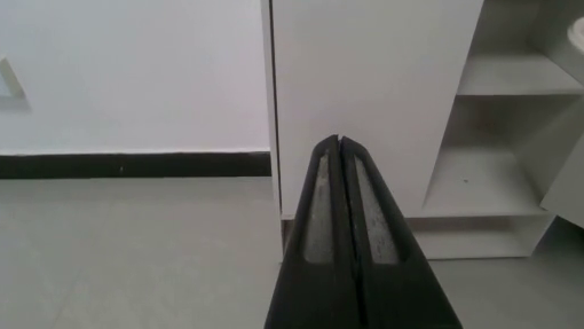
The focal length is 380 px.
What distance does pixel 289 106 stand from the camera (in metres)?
0.435

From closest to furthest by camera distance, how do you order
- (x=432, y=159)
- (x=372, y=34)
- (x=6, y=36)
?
(x=372, y=34), (x=432, y=159), (x=6, y=36)

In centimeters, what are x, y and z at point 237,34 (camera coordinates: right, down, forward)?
(-8.9, -21.3, 61.4)

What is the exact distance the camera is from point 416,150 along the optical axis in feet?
1.592

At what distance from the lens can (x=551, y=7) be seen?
0.547m

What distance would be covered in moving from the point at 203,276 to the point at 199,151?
0.248 m

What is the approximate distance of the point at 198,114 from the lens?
70.4 cm

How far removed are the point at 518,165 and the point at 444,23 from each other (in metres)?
0.381

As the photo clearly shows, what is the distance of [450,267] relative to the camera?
2.149 feet

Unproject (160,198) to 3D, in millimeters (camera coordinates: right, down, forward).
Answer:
(-260, 68, 749)

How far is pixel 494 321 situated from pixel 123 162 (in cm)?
73.3

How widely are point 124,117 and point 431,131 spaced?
0.548 meters

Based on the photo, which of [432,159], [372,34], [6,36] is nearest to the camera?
[372,34]

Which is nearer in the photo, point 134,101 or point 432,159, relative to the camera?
point 432,159

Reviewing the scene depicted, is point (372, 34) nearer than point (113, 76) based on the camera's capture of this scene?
Yes

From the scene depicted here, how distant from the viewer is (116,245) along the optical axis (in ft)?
2.221

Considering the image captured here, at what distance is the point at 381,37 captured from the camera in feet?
1.265

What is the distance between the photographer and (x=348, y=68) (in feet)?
1.336

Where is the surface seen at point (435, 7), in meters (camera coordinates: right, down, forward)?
(0.145, -0.159, 0.367)

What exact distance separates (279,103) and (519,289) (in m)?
0.536

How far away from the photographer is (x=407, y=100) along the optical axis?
435 mm

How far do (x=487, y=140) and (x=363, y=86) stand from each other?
38.9 cm

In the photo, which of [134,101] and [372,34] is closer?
[372,34]
